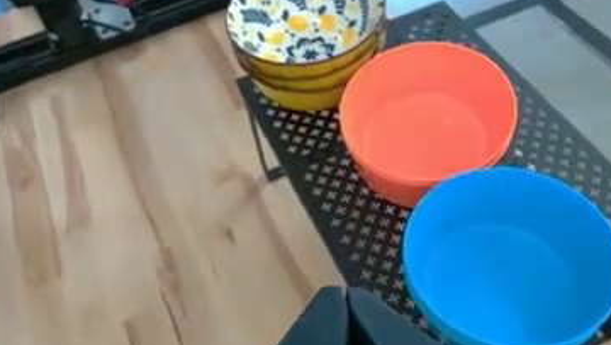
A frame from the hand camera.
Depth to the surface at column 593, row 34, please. 1988 millimeters.
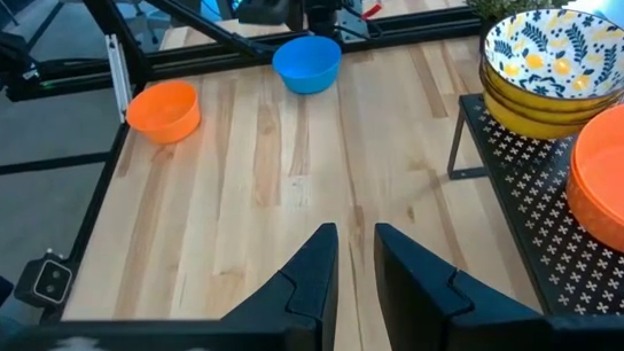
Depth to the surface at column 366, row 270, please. 442 millimeters.
